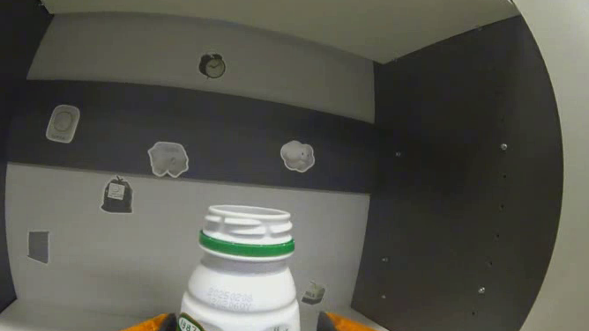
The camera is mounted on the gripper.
The spot at pixel (279, 283) is at a depth of 94 millimetres.
The distance of the spot at pixel (196, 216) from the spot at pixel (339, 137) is about 214 millimetres.
The z-distance from the camera to the spot at pixel (466, 136) is 261 millimetres.
The front-to-back separation from the spot at pixel (26, 123) back to the spot at pixel (393, 126) is 165 millimetres.
